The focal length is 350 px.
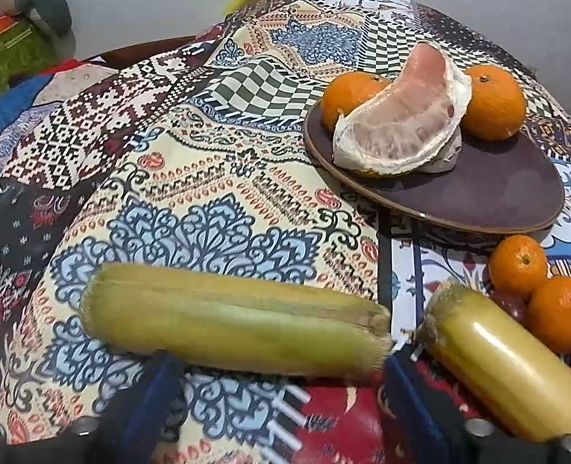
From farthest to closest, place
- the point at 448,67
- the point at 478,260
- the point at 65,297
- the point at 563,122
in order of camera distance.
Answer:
the point at 563,122 → the point at 448,67 → the point at 478,260 → the point at 65,297

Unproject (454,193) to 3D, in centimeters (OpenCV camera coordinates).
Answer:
(10.7, -2.6, 20.6)

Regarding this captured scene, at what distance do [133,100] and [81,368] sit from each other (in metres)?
0.235

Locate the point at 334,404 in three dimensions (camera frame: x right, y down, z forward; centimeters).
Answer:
(1.9, 6.4, 12.0)

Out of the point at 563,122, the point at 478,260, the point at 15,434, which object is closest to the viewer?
the point at 15,434

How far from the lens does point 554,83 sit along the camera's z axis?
4.408 feet

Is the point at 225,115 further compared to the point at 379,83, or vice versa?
the point at 225,115

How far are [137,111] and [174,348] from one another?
225mm

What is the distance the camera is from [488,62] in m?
0.424

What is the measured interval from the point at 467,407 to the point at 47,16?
5.539ft

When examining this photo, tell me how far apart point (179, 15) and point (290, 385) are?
1.506m

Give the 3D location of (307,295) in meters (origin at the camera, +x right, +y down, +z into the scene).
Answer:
(0.008, 0.022, 0.121)

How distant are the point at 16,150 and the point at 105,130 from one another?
0.313ft

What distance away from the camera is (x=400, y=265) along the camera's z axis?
171mm

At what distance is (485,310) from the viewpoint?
0.390ft

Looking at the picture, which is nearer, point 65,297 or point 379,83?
point 65,297

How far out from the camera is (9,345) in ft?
0.401

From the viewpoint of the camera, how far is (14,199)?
0.733 ft

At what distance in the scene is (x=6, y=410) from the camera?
0.102 metres

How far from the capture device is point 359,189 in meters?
0.181

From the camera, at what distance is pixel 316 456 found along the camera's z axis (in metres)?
0.104

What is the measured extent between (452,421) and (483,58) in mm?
554

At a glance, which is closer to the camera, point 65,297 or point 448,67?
point 65,297
